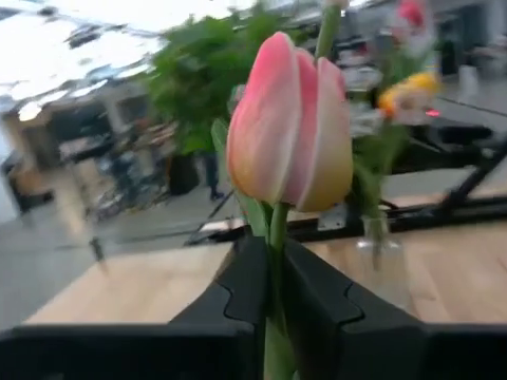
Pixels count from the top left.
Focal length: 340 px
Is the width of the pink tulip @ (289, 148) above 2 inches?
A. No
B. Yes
A
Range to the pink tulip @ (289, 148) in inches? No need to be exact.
4 inches
